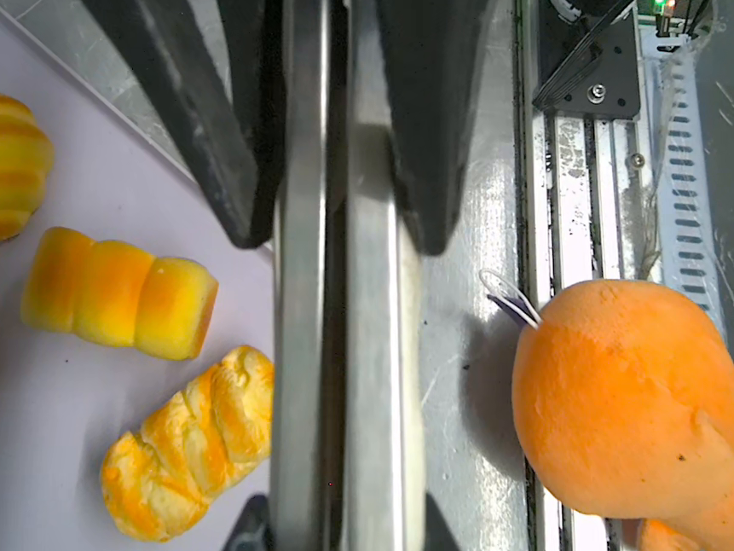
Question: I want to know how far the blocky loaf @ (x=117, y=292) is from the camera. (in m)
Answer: approx. 0.294 m

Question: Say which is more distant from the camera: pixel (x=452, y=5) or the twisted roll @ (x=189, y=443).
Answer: the twisted roll @ (x=189, y=443)

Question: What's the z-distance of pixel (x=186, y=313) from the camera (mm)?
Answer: approx. 302 mm

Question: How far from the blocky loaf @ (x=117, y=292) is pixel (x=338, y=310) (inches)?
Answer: approx. 9.5 in

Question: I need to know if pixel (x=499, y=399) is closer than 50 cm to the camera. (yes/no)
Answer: yes

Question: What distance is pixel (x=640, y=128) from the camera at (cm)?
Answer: approx. 42.1 cm

